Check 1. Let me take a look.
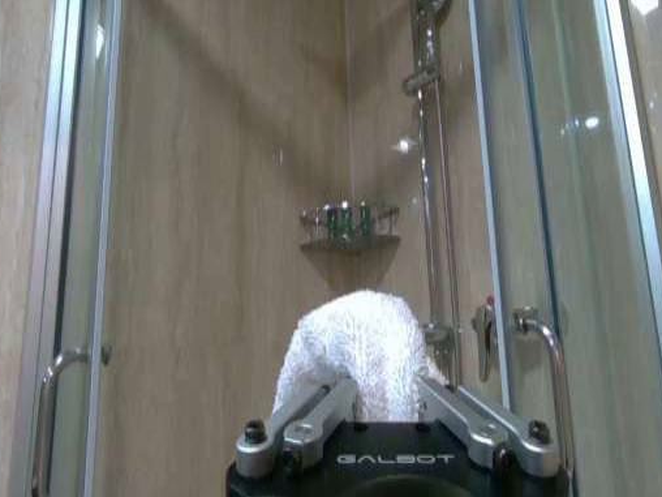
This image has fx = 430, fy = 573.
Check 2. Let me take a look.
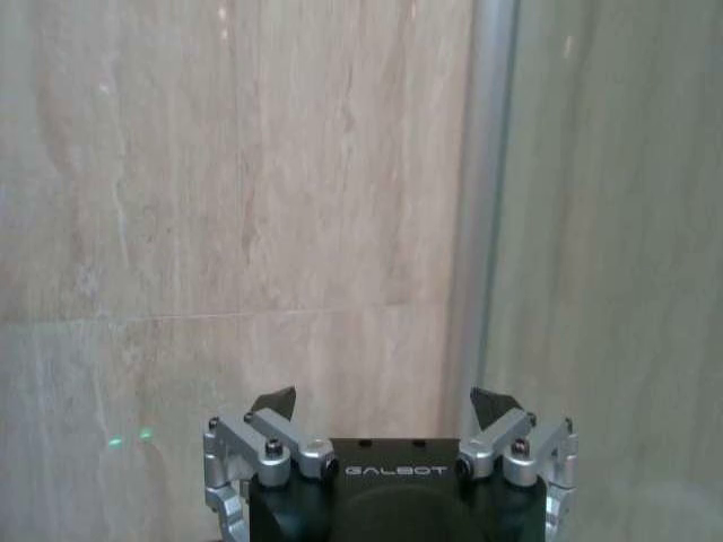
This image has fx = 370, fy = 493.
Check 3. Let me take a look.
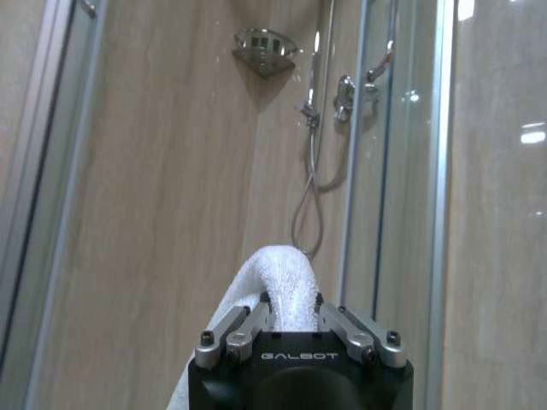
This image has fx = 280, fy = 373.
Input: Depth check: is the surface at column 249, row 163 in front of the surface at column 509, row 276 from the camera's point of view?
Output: no
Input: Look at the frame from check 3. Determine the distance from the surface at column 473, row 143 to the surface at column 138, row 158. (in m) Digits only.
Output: 1.12
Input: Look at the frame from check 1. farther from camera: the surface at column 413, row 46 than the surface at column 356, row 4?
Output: no
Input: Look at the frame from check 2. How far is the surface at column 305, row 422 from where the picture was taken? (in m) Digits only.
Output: 0.49
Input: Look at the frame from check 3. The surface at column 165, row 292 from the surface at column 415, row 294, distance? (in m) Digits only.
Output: 0.90
